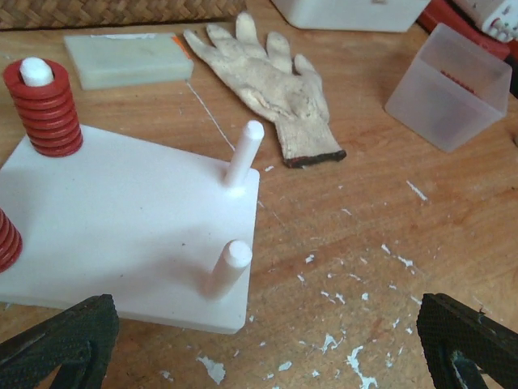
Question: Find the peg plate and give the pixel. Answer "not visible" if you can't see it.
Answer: (x=121, y=219)

